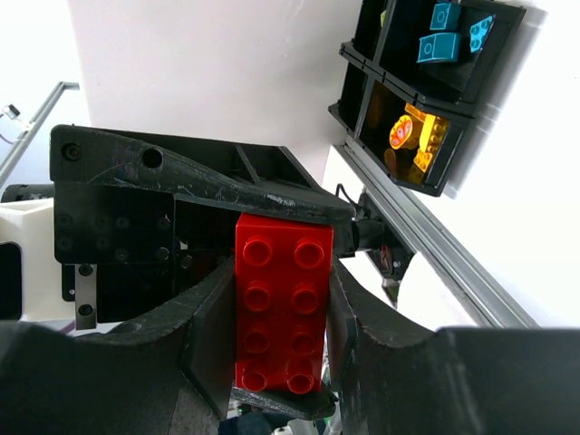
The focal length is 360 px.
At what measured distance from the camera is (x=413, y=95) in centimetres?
46.2

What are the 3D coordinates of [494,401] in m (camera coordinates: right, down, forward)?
(0.017, 0.016, 0.030)

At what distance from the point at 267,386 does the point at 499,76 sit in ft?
1.505

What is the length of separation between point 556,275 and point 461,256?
5.42 inches

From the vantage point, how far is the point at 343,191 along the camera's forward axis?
765 mm

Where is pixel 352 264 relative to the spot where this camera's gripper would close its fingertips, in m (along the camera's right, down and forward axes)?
(0.134, 0.097, 0.692)

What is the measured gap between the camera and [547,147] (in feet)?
1.239

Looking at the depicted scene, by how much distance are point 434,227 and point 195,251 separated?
1.527 ft

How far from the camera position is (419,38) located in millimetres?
527

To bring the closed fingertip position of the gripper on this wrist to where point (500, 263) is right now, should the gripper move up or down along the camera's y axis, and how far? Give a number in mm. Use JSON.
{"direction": "down", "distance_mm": 42}

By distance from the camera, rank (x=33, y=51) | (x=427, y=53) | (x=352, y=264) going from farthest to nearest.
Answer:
1. (x=33, y=51)
2. (x=352, y=264)
3. (x=427, y=53)

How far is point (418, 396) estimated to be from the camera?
0.042 m

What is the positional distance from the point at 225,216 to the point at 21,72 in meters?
2.128

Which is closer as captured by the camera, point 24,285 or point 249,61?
point 24,285

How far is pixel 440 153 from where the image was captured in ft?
1.566

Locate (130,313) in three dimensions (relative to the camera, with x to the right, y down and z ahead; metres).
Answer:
(-0.084, 0.049, 0.177)

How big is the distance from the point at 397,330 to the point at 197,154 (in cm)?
12.7

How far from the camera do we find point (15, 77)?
67.56 inches

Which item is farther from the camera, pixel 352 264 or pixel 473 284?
pixel 352 264

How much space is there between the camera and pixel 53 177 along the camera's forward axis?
141 millimetres

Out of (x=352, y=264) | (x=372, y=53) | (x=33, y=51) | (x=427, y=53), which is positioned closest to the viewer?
(x=427, y=53)

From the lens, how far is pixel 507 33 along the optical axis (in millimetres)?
385

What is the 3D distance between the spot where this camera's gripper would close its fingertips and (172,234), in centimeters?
6.0

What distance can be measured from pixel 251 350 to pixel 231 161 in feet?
0.294

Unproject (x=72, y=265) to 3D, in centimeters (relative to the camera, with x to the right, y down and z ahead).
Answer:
(-10.9, 2.5, 17.1)

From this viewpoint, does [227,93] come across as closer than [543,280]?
No

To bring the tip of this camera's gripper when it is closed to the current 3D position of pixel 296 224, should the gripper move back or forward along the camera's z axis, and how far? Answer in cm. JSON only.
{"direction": "back", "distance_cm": 2.9}
